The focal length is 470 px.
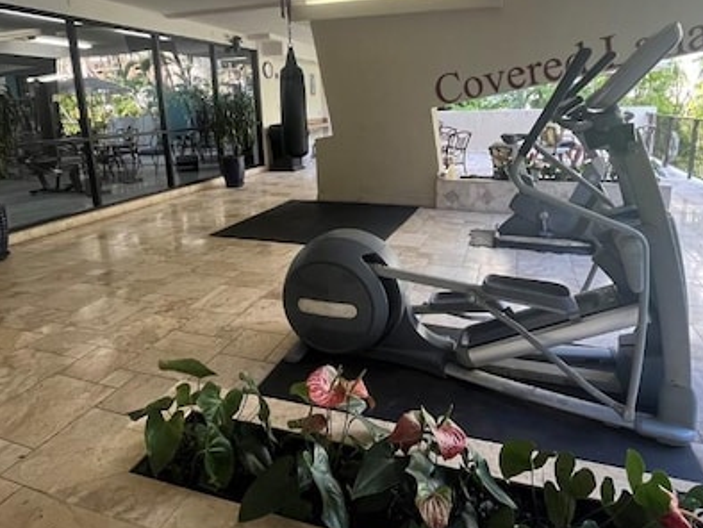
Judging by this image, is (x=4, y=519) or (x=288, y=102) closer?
(x=4, y=519)

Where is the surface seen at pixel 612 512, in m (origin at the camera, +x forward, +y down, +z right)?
(1.09, 0.53, 0.57)

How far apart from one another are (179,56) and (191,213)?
3.01 meters

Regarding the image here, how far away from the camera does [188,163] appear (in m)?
7.84

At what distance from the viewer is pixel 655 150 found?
8.01 m

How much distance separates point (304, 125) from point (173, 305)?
6.12 feet

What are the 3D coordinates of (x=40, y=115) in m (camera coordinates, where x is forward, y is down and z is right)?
(5.52, -1.82, -3.74)

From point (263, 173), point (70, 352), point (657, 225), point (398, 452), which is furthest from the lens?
point (263, 173)

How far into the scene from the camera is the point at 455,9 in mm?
4921

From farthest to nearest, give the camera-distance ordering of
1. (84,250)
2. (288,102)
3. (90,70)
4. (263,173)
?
(263,173), (90,70), (84,250), (288,102)

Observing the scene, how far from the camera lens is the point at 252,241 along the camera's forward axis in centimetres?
490

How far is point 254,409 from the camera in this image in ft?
5.99

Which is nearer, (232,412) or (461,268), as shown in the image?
(232,412)

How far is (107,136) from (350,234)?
532cm

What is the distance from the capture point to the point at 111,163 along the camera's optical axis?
6.58 metres

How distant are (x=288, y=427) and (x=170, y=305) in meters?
2.25

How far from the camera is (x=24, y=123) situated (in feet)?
16.4

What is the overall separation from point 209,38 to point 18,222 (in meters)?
4.38

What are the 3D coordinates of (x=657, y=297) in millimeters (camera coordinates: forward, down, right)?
(1923, 117, 1233)

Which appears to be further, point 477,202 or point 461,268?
point 477,202

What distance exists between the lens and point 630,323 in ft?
6.66

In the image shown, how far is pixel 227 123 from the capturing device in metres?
7.50

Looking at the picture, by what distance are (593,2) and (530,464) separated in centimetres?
514
